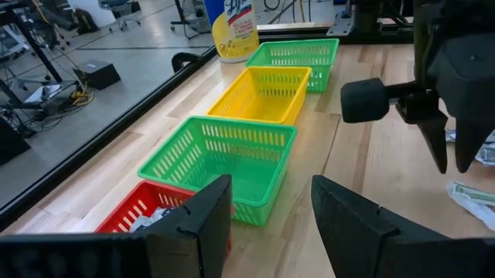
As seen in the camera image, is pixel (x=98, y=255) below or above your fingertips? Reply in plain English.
Pixel (x=98, y=255) appears below the fingertips in the camera image.
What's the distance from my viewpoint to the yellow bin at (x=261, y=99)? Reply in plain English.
I'd say 44.5 centimeters.
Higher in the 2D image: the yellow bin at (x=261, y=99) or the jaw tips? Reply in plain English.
In the 2D image, the yellow bin at (x=261, y=99) appears higher than the jaw tips.
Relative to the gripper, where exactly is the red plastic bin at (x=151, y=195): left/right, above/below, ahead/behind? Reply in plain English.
Move 11.3 centimeters to the left, 8.8 centimeters down and 13.0 centimeters forward.
